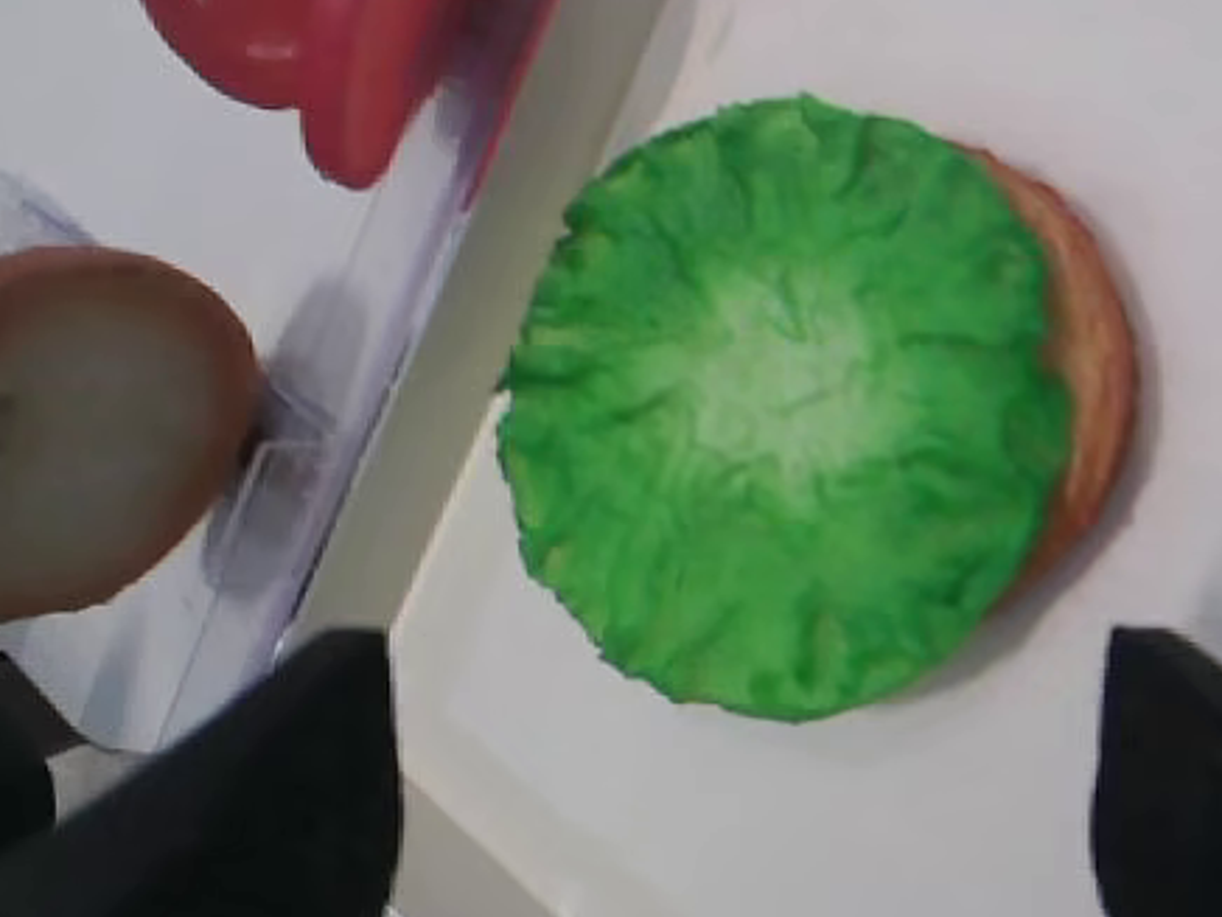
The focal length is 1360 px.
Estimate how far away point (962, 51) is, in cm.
26.3
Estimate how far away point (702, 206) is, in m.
0.233
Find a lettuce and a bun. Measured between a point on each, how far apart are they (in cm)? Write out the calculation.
Lettuce: pixel (783, 480), depth ≈ 22.7 cm
Bun: pixel (1094, 360), depth ≈ 23.2 cm
Difference across the image ≈ 5.7 cm
Depth difference = 23.2 - 22.7 = 0.5 cm
Distance = sqrt(difference across the image^2 + depth difference^2) = sqrt(5.7^2 + 0.5^2) = 5.7 cm
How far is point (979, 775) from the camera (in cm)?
26.0
